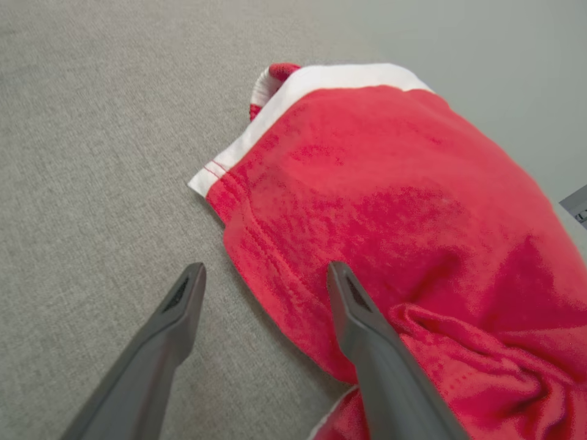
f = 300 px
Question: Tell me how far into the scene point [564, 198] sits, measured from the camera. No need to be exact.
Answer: Point [564, 198] sits about 521 mm away.

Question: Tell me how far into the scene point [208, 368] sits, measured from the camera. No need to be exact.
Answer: Point [208, 368] sits about 111 mm away.

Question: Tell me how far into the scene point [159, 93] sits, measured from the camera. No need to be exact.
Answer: Point [159, 93] sits about 191 mm away.

